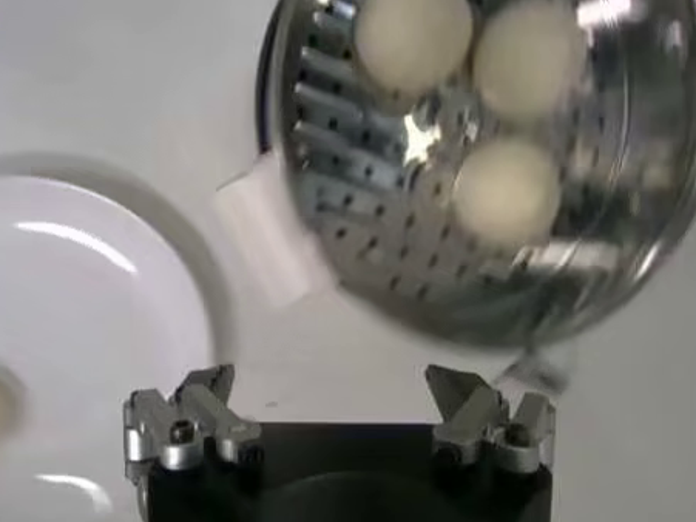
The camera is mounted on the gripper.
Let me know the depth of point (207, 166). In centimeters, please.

Around 46.3 cm.

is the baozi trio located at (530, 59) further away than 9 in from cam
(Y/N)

Y.

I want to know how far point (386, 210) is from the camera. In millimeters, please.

Around 361 mm.

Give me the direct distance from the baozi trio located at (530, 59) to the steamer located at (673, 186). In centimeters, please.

Around 12.9 cm.

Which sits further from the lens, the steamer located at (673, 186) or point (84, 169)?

Point (84, 169).

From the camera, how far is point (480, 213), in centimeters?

Around 35.3 cm.

